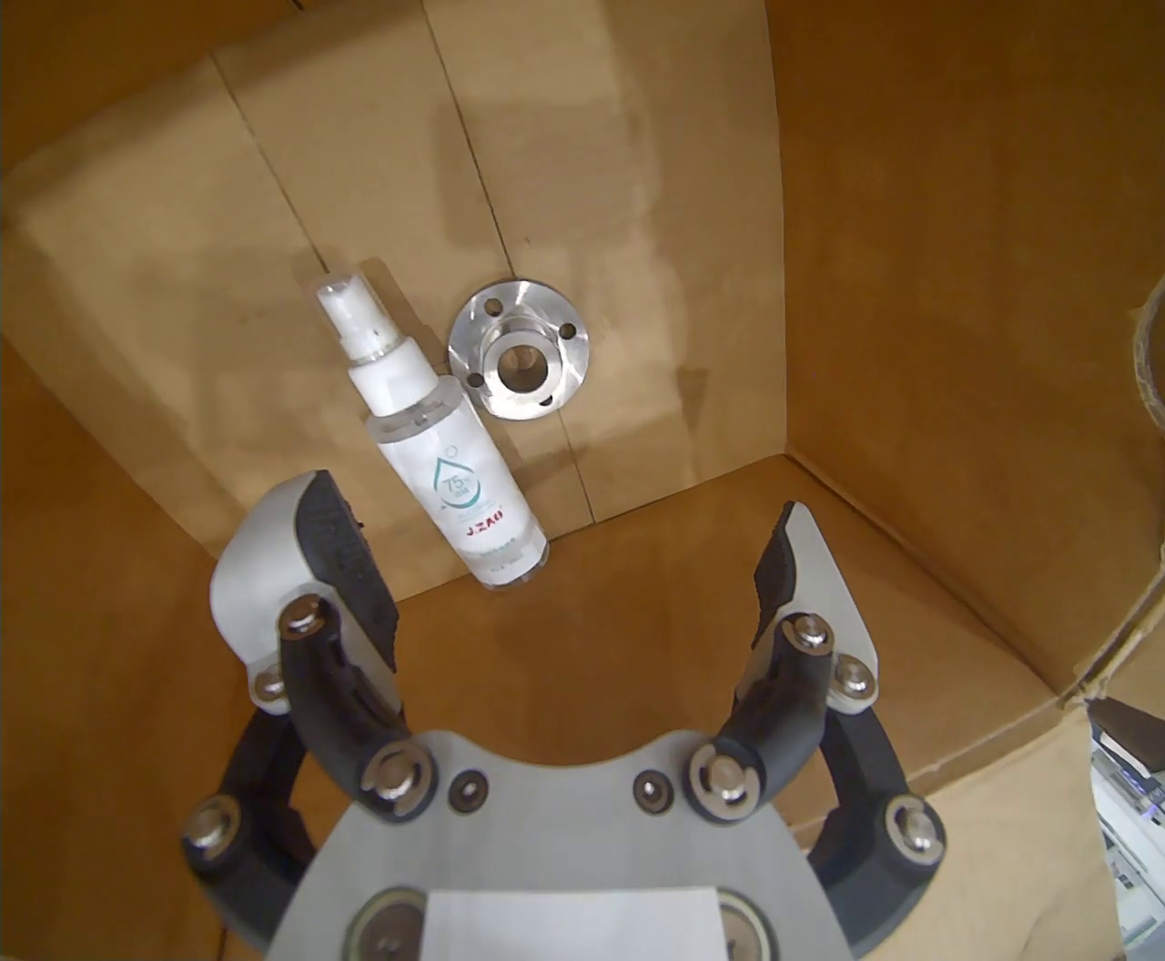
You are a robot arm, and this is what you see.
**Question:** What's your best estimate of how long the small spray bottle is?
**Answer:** It measures roughly 14.1 centimeters.

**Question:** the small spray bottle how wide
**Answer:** Probably around 3.7 centimeters.

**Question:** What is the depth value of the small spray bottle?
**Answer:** 15.8 centimeters.

